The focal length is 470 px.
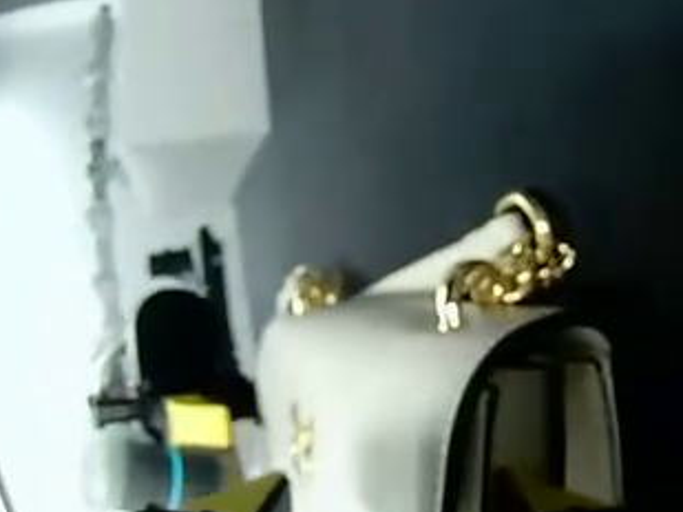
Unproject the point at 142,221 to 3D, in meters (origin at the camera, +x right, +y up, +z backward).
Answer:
(-0.926, 0.172, -2.050)

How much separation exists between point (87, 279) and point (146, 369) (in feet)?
7.476

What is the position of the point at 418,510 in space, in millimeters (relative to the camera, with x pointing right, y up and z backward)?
(16, -57, -93)

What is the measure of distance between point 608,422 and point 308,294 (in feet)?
0.564

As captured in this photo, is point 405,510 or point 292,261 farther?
point 292,261

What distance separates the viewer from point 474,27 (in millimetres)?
140

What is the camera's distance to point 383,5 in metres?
0.197

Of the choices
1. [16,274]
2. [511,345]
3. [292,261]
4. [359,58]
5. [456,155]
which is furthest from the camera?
[16,274]

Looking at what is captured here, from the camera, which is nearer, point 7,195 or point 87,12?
point 7,195

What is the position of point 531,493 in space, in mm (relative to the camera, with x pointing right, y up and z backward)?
(39, -49, -83)

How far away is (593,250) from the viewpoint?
0.352 ft

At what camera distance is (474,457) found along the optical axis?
88 millimetres

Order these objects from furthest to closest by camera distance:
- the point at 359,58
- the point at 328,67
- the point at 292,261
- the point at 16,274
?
the point at 16,274 > the point at 292,261 > the point at 328,67 > the point at 359,58

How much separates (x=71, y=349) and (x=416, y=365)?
267.8cm

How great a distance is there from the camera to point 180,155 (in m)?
0.456

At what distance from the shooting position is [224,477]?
0.518 m

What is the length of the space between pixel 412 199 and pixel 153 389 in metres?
0.250

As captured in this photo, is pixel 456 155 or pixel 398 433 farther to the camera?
pixel 456 155

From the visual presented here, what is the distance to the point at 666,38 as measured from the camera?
77 millimetres

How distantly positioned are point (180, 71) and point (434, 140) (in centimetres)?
32.5

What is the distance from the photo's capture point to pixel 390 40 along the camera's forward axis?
196 millimetres

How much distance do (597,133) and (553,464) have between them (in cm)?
8.4

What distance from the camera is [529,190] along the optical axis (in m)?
0.128
